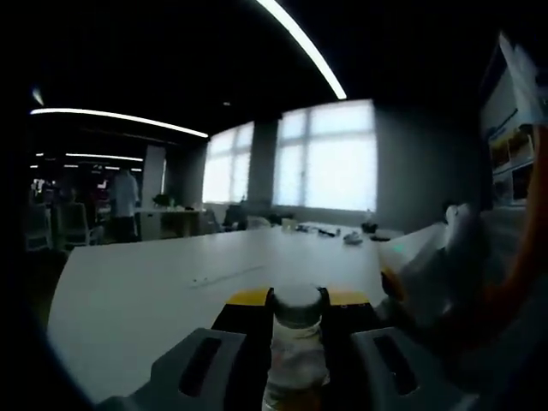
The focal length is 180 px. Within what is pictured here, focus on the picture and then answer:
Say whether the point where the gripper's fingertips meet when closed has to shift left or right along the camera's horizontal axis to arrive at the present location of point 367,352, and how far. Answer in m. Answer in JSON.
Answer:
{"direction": "right", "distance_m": 0.030}

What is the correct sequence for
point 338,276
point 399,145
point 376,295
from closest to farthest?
point 376,295 → point 338,276 → point 399,145

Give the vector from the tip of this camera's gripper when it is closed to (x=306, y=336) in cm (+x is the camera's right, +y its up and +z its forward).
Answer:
(2.8, -16.3, 13.1)

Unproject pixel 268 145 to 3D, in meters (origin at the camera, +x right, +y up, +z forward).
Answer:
(-0.443, 1.252, 3.263)

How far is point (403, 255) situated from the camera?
0.087 m

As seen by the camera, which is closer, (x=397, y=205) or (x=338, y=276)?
(x=338, y=276)

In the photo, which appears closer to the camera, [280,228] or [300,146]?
[280,228]

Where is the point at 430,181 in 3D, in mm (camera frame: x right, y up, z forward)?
(1891, 401, 1934)

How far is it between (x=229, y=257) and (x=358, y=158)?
2.383 meters

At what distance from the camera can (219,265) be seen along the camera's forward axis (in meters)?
0.593

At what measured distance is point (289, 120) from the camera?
10.028 feet

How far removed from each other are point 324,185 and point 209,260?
7.705 ft

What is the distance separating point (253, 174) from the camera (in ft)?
11.189

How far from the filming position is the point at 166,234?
3510 mm

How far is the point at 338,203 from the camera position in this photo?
8.658ft

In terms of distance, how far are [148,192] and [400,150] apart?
5996 mm

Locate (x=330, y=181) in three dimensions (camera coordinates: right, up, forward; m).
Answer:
(0.582, 0.447, 2.703)

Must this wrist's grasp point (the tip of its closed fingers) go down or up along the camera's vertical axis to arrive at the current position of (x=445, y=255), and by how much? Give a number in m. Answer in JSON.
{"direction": "up", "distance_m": 0.028}

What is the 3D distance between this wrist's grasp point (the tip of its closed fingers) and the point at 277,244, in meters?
0.873

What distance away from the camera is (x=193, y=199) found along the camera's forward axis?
14.382ft

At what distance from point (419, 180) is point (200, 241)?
2.581 metres

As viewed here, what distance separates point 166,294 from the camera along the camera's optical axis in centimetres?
32.4

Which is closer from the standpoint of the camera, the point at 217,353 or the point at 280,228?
the point at 217,353

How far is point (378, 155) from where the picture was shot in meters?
2.311

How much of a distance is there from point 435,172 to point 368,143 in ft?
3.570

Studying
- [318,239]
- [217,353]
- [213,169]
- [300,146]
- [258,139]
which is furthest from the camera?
[213,169]

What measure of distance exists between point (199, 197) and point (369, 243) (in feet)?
14.049
